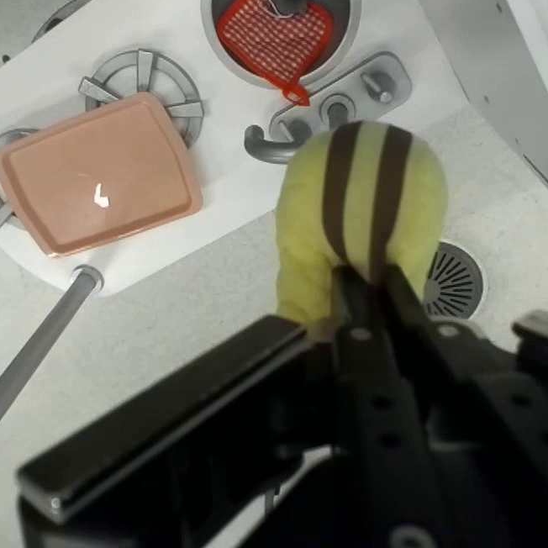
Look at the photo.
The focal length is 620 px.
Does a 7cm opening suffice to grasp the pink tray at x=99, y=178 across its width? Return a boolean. false
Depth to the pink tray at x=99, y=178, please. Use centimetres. approximately 71.1cm
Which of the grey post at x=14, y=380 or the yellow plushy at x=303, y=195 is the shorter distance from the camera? the yellow plushy
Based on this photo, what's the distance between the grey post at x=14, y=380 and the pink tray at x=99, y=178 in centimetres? approximately 24.0cm
